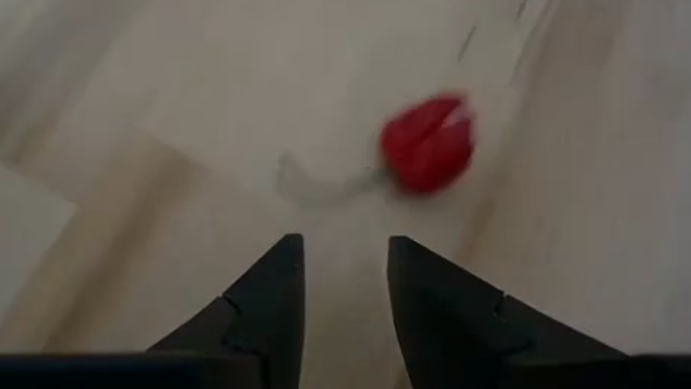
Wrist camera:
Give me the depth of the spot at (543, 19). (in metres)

About 0.154 metres.

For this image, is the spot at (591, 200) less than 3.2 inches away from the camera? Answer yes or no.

no

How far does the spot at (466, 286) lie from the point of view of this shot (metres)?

I'd say 0.081 metres.

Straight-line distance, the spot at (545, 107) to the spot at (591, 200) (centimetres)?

About 3.0 centimetres apart.

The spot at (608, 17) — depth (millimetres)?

Roughly 157 millimetres from the viewpoint.

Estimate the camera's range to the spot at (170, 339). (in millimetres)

It's about 61 millimetres away.

